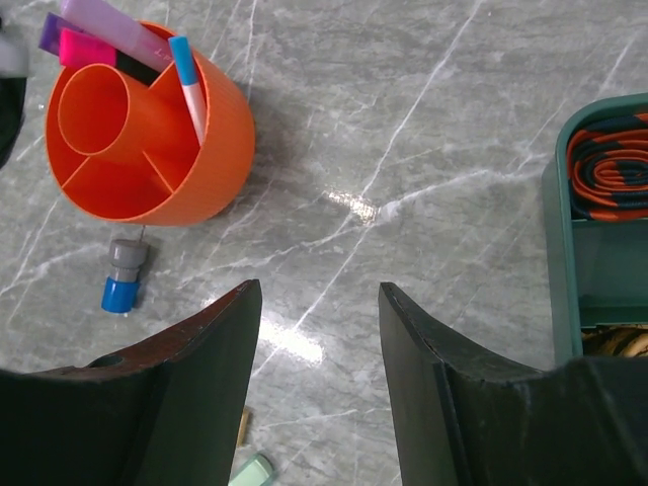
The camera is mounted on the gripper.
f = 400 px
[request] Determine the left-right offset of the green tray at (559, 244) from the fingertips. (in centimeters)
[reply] 13.9 centimeters right
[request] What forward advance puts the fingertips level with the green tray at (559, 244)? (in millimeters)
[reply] 67 millimeters
